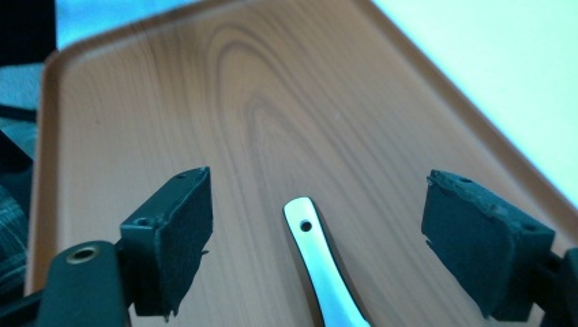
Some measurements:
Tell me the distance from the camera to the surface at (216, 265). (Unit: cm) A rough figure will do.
About 16 cm.

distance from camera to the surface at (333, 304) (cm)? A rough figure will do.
About 13 cm.

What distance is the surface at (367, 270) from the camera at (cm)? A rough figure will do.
About 15 cm.

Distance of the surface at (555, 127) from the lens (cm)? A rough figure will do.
About 18 cm.

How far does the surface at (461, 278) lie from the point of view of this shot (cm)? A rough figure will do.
About 8 cm.

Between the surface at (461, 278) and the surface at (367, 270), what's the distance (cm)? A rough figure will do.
About 7 cm.

